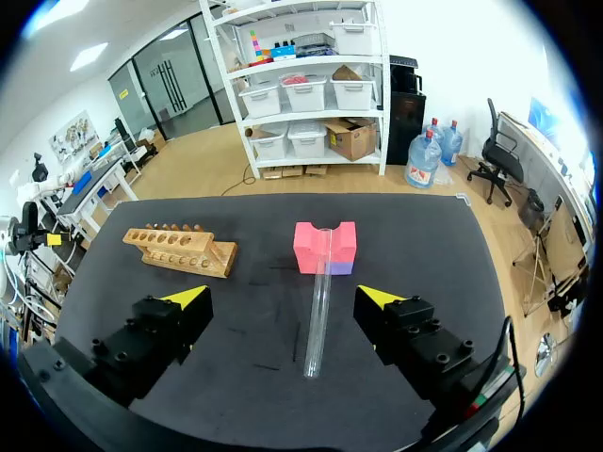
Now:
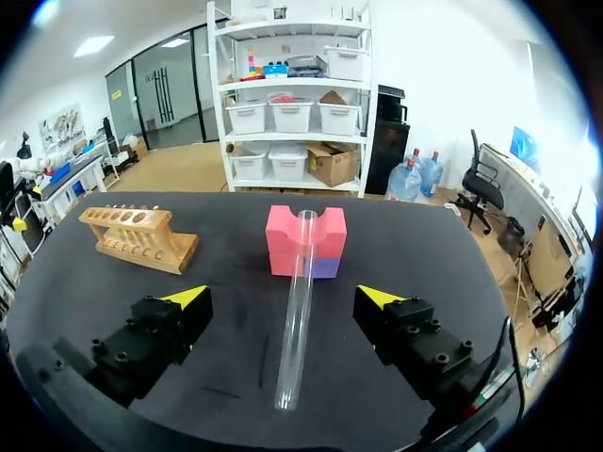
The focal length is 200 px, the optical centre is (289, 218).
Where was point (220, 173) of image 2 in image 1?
[242, 155]
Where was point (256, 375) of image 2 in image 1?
[291, 353]
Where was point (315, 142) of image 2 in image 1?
[332, 119]
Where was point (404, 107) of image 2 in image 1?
[418, 77]
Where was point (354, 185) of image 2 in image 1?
[375, 158]
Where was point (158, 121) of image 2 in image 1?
[171, 111]
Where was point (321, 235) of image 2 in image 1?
[337, 246]
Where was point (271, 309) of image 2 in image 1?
[301, 302]
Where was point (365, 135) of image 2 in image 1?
[381, 108]
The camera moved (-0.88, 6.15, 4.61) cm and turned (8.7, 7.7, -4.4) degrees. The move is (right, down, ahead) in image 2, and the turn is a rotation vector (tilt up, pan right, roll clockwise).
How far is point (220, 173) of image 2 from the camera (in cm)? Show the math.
Same point in image 1: (242, 155)
Lens distortion: small
Without the rotation = (242, 155) rotated by (-8.7, -7.7, 4.4) degrees = (219, 181)
Shift in y = 181 - 173 = 8 px, too small to triangulate
Depth ≈ 223.0 cm
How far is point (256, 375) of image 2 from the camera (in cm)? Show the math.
Same point in image 1: (291, 353)
Lens distortion: too large to triangulate
Depth ≈ 14.8 cm
